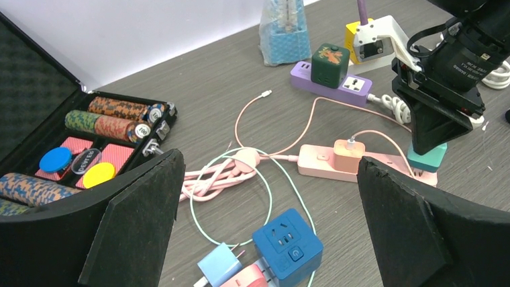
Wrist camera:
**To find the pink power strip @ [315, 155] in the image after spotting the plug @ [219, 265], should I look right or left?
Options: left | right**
right

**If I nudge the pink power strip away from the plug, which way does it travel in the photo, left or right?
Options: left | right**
right

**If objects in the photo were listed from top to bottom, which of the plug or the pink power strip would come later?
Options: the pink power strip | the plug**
the plug

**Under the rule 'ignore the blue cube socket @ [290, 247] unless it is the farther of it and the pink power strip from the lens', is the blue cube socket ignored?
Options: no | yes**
yes

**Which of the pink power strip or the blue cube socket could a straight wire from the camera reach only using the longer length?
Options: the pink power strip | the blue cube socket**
the pink power strip

